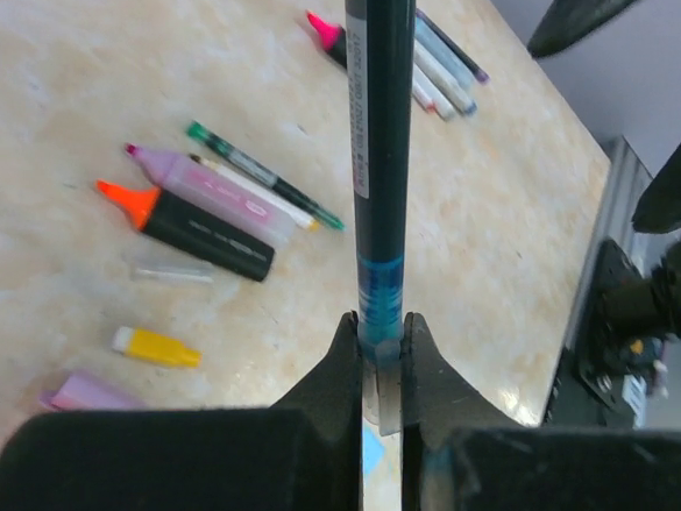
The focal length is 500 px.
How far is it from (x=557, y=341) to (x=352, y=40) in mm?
446

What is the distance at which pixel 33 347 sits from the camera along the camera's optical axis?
0.780 ft

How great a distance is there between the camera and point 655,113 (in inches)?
25.24

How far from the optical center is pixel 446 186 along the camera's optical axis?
43.6 cm

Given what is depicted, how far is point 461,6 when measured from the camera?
1.808 feet

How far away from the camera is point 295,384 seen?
0.093 m

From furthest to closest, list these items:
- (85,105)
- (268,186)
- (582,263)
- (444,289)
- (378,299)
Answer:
(582,263), (444,289), (268,186), (85,105), (378,299)

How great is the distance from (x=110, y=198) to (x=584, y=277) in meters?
0.453

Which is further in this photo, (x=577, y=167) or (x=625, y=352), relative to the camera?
(x=577, y=167)

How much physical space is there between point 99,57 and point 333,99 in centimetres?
16.2

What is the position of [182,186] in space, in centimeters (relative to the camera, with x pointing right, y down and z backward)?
(-8.7, -3.8, -28.9)

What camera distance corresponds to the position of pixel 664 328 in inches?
17.38

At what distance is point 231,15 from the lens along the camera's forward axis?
1.193ft

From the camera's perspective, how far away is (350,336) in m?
0.123

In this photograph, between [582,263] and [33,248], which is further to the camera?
[582,263]

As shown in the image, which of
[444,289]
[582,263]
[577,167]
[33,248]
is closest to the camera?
[33,248]

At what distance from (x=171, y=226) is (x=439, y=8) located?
400 mm

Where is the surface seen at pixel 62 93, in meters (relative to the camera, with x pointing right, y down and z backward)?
(-0.148, -0.086, -0.282)

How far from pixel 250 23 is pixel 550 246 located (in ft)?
1.130

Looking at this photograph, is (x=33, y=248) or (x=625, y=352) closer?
(x=33, y=248)

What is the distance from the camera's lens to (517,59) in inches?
23.03

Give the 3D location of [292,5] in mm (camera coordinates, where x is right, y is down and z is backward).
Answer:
(-37, -198, -403)

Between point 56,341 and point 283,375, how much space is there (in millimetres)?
116
